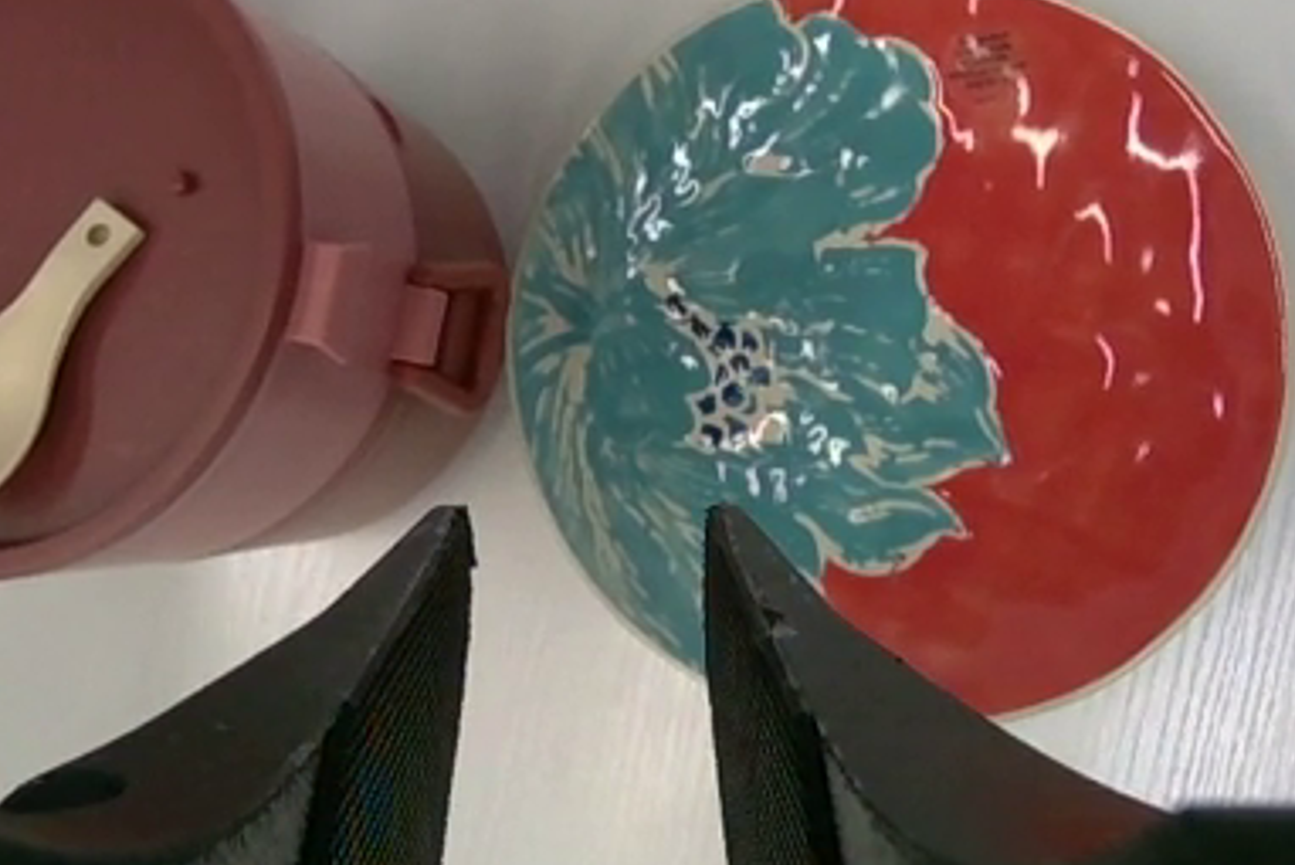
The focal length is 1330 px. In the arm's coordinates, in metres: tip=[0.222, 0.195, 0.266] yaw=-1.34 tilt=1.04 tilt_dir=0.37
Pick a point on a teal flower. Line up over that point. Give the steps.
Teal flower: pixel (727, 340)
Spot straight below the gripper: (790, 537)
Gap right in the image ≈ -0.016 m
Gap up in the image ≈ 0.057 m
Image right, in the arm's axes = (cos(yaw), sin(yaw)) = (cos(-1.34), sin(-1.34)) = (0.229, -0.973)
Image up, in the arm's axes = (-sin(yaw), cos(yaw)) = (0.973, 0.229)
Move = gap right · image right + gap up · image up = -0.016 · (0.229, -0.973) + 0.057 · (0.973, 0.229) = (0.052, 0.029) m
New position = tip + move = (0.222, 0.195) + (0.052, 0.029) = (0.274, 0.224) m
Distance to move = √(0.052² + 0.029²) = 0.060 m
Lined up before moving (within 0.02 m)? 0.060 ≥ 0.02, so no
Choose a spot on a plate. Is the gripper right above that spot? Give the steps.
Plate: pixel (900, 273)
Spot straight below the gripper: (790, 537)
Gap right in the image ≈ 0.034 m
Gap up in the image ≈ 0.075 m
Image right, in the arm's axes = (cos(yaw), sin(yaw)) = (cos(-1.34), sin(-1.34)) = (0.229, -0.973)
Image up, in the arm's axes = (-sin(yaw), cos(yaw)) = (0.973, 0.229)
Move = gap right · image right + gap up · image up = 0.034 · (0.229, -0.973) + 0.075 · (0.973, 0.229) = (0.081, -0.016) m
New position = tip + move = (0.222, 0.195) + (0.081, -0.016) = (0.303, 0.179) m
Distance to move = √(0.081² + (-0.016)²) = 0.083 m
Lined up (within 0.02 m)? 0.083 ≥ 0.02, so no
